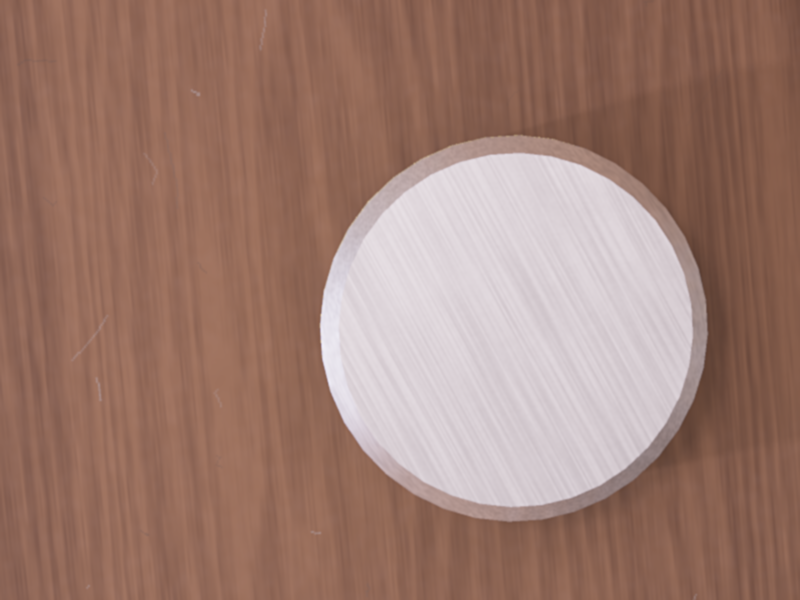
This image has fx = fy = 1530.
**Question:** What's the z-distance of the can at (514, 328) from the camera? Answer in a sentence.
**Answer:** The distance between the camera and the can at (514, 328) comes out to 33.1 cm.

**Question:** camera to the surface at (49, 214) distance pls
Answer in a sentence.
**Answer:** Seen from the camera, the surface at (49, 214) lies at a depth of 36.5 cm.

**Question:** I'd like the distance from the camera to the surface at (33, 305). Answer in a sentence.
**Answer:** Judging by eye, the surface at (33, 305) is 36.6 cm from the camera.

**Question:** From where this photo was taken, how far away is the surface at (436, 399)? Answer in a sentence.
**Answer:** The range from the camera to the surface at (436, 399) is 33.2 cm.

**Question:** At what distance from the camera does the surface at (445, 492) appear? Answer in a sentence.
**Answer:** Along the camera's viewing axis, the surface at (445, 492) is 33.3 cm out.

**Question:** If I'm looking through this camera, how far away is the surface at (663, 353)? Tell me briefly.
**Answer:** The scene depth at the surface at (663, 353) is 33.2 cm.

